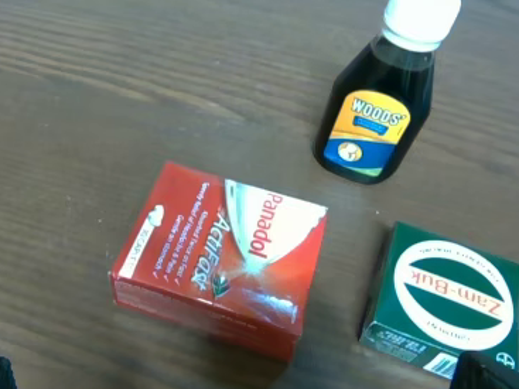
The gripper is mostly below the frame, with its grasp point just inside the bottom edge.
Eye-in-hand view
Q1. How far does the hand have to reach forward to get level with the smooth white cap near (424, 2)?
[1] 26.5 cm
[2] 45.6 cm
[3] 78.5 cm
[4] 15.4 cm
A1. [4]

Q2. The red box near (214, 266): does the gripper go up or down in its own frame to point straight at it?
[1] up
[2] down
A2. [2]

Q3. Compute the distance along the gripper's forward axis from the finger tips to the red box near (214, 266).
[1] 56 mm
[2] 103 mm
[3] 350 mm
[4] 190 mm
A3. [2]

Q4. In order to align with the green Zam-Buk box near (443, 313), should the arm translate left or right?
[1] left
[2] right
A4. [2]

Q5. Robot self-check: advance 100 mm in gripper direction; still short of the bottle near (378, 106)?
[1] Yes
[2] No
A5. [1]

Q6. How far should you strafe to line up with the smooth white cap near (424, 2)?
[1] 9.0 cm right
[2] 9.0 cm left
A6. [1]

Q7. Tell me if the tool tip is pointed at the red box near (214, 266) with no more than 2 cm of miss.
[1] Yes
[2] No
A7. [2]

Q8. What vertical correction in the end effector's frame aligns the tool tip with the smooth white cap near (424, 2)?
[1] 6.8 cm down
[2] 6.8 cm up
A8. [2]

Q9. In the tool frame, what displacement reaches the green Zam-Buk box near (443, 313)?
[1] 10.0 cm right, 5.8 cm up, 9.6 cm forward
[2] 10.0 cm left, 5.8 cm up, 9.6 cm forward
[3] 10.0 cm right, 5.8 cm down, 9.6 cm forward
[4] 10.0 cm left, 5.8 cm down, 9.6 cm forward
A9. [3]

